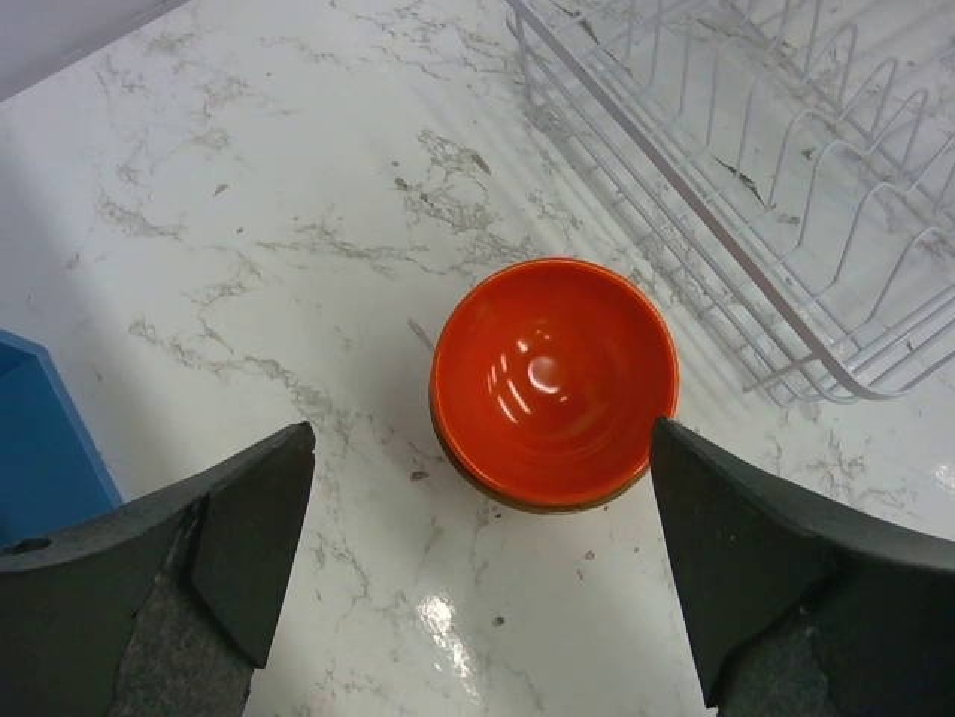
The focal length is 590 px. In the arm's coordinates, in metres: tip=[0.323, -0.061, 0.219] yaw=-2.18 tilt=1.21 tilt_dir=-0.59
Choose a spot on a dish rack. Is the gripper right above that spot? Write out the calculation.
Dish rack: at (764, 141)
Going straight down, the gripper lands at: (498, 489)
Offset right in the image ≈ 0.192 m
Offset up in the image ≈ 0.251 m
Image right, in the arm's axes = (cos(yaw), sin(yaw)) = (cos(-2.18), sin(-2.18)) = (-0.572, -0.820)
Image up, in the arm's axes = (-sin(yaw), cos(yaw)) = (0.820, -0.572)
Move = offset right × image right + offset up × image up = 0.192 × (-0.572, -0.820) + 0.251 × (0.820, -0.572) = (0.096, -0.301) m
Goal = tip + move = (0.323, -0.061) + (0.096, -0.301) = (0.419, -0.362) m
Length of the move = √(0.096² + (-0.301)²) = 0.316 m
Lined up (within 0.02 m)? 0.316 ≥ 0.02, so no
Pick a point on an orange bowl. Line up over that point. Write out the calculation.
Orange bowl: at (555, 372)
Going straight down, the gripper lands at: (498, 489)
Offset right in the image ≈ 0.029 m
Offset up in the image ≈ 0.057 m
Image right, in the arm's axes = (cos(yaw), sin(yaw)) = (cos(-2.18), sin(-2.18)) = (-0.572, -0.820)
Image up, in the arm's axes = (-sin(yaw), cos(yaw)) = (0.820, -0.572)
Move = offset right × image right + offset up × image up = 0.029 × (-0.572, -0.820) + 0.057 × (0.820, -0.572) = (0.030, -0.056) m
Goal = tip + move = (0.323, -0.061) + (0.030, -0.056) = (0.353, -0.117) m
Length of the move = √(0.030² + (-0.056)²) = 0.064 m
Lined up before the move (within 0.02 m)? 0.064 ≥ 0.02, so no
